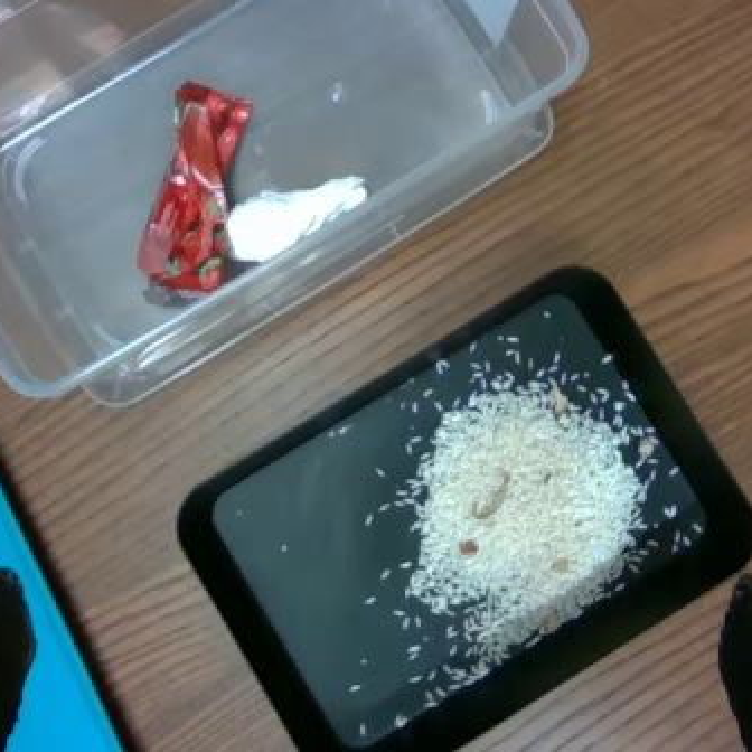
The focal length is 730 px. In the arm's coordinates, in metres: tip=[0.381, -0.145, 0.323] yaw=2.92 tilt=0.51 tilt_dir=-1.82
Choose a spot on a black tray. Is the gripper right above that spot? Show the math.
Black tray: pixel (292, 553)
Where the gripper would land: (364, 451)
Offset right in the image ≈ -0.042 m
Offset up in the image ≈ -0.060 m
Image right, in the arm's axes = (cos(yaw), sin(yaw)) = (cos(2.92), sin(2.92)) = (-0.976, 0.220)
Image up, in the arm's axes = (-sin(yaw), cos(yaw)) = (-0.220, -0.976)
Move = offset right × image right + offset up × image up = -0.042 × (-0.976, 0.220) + (-0.060) × (-0.220, -0.976) = (0.054, 0.049) m
Target = tip + move = (0.381, -0.145) + (0.054, 0.049) = (0.435, -0.096) m
Length of the move = √(0.054² + 0.049²) = 0.073 m
Lined up (within 0.02 m)? 0.073 ≥ 0.02, so no
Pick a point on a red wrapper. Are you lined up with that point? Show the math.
Red wrapper: pixel (182, 249)
Where the gripper would land: (364, 451)
Offset right in the image ≈ -0.101 m
Offset up in the image ≈ 0.111 m
Image right, in the arm's axes = (cos(yaw), sin(yaw)) = (cos(2.92), sin(2.92)) = (-0.976, 0.220)
Image up, in the arm's axes = (-sin(yaw), cos(yaw)) = (-0.220, -0.976)
Move = offset right × image right + offset up × image up = -0.101 × (-0.976, 0.220) + 0.111 × (-0.220, -0.976) = (0.074, -0.131) m
Target = tip + move = (0.381, -0.145) + (0.074, -0.131) = (0.455, -0.276) m
Length of the move = √(0.074² + (-0.131)²) = 0.150 m
Lined up (within 0.02 m)? 0.150 ≥ 0.02, so no
